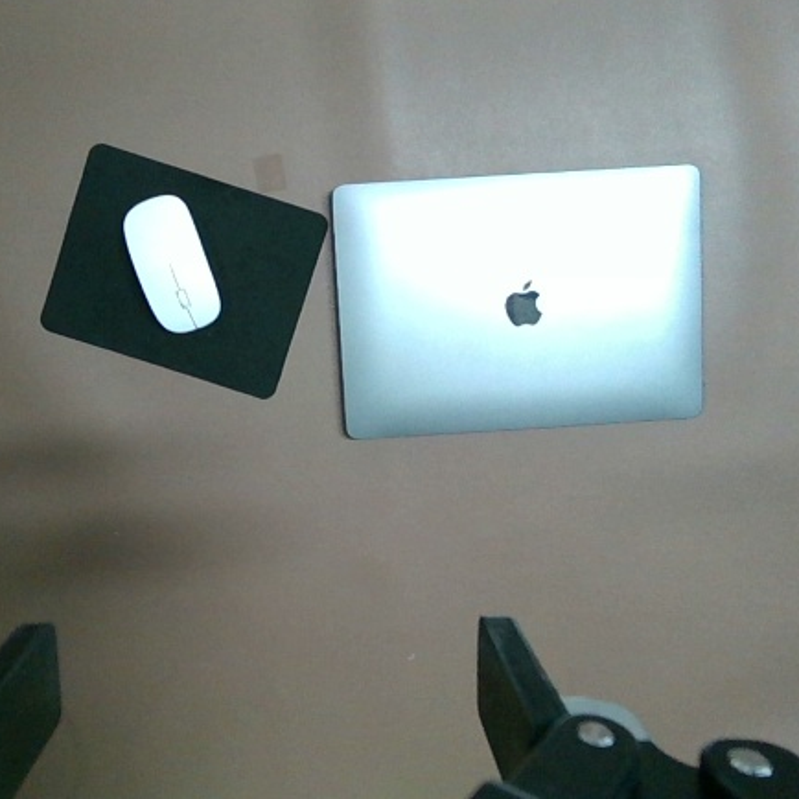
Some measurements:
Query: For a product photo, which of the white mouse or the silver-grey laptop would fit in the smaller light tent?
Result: The white mouse.
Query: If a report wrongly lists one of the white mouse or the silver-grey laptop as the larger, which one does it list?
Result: The white mouse.
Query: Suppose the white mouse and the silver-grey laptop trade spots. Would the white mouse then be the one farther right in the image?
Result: Yes.
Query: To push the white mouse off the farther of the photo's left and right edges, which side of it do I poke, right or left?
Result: Left.
